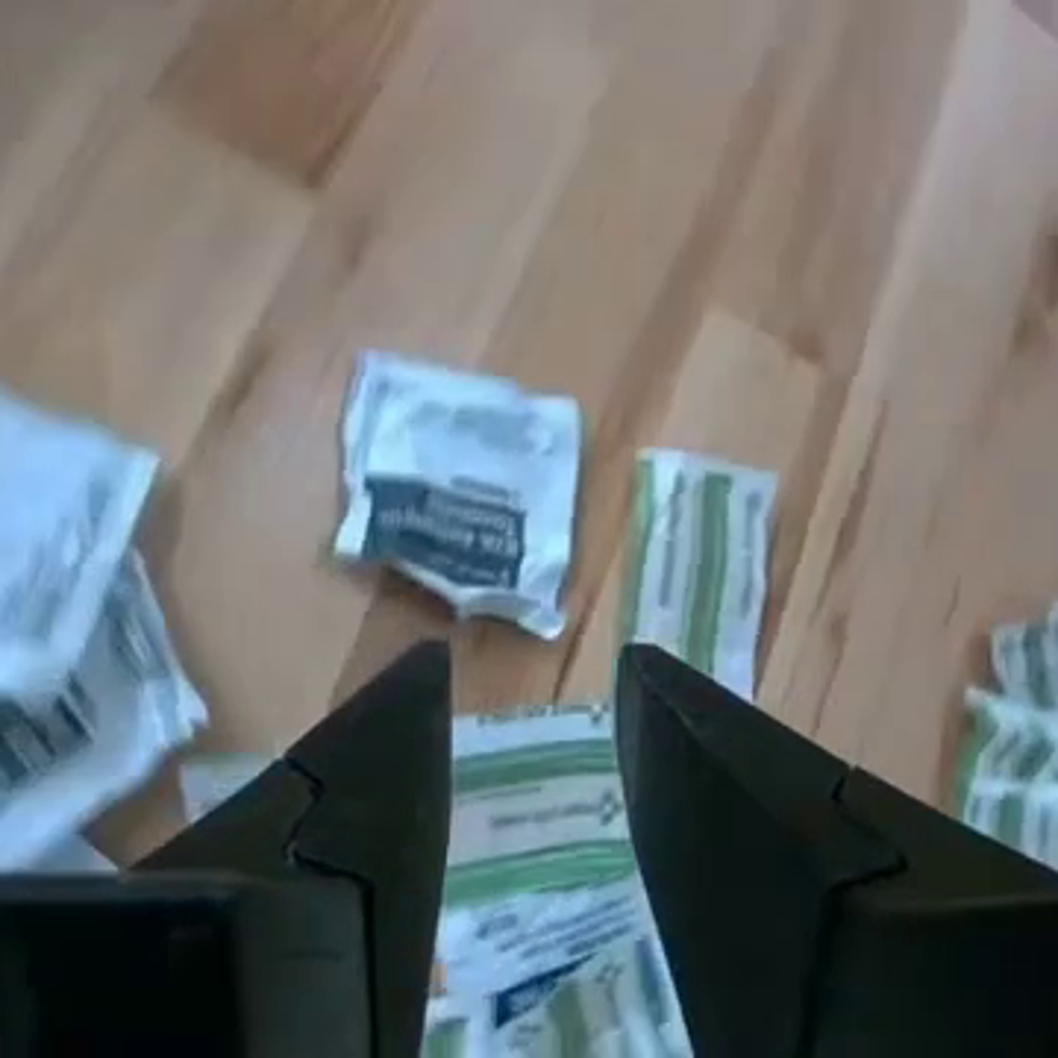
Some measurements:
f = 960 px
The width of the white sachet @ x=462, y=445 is 1.9 in.
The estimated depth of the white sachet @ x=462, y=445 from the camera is 7.6 in.
